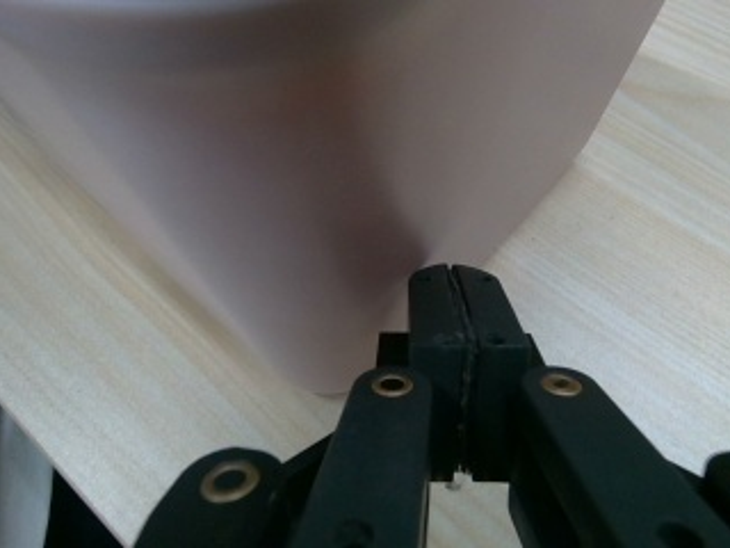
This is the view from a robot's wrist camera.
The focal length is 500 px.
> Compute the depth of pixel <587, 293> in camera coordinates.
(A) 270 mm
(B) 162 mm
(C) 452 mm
(B)
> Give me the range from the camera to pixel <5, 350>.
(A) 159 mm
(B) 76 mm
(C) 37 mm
(A)
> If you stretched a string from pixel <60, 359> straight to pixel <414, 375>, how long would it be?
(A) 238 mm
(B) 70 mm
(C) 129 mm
(C)
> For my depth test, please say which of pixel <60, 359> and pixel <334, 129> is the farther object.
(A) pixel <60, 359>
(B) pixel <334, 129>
(A)
